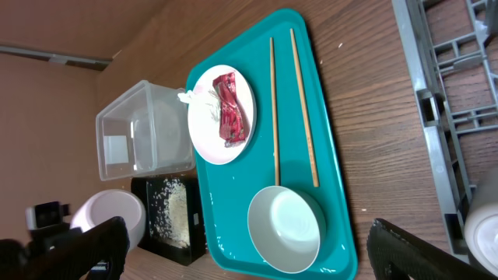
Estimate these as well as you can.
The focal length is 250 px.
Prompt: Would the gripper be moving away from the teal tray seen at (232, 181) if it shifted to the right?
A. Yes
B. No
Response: A. Yes

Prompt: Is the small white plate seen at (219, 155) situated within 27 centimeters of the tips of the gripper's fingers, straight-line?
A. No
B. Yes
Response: A. No

